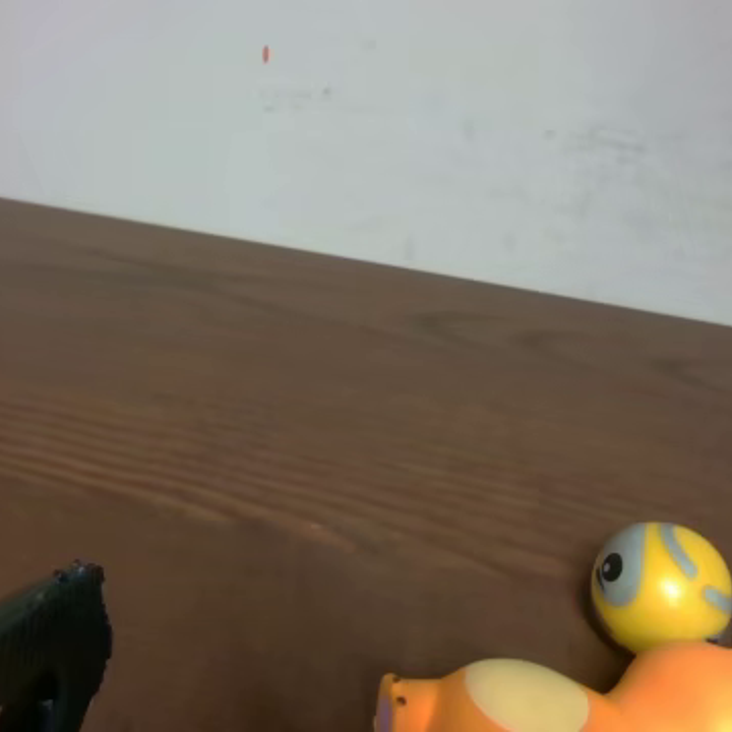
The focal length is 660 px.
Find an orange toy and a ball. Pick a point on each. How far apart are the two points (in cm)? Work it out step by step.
Orange toy: at (682, 692), depth ~ 21.3 cm
Ball: at (659, 578), depth ~ 26.4 cm
Difference in the image plane ~ 2.4 cm
Depth difference = 26.4 - 21.3 = 5.1 cm
Distance = sqrt(difference in the image plane**2 + depth difference**2) = sqrt(2.4**2 + 5.1**2) = 5.6 cm
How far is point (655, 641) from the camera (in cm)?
26.3
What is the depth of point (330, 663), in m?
0.27
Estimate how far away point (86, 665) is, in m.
0.09
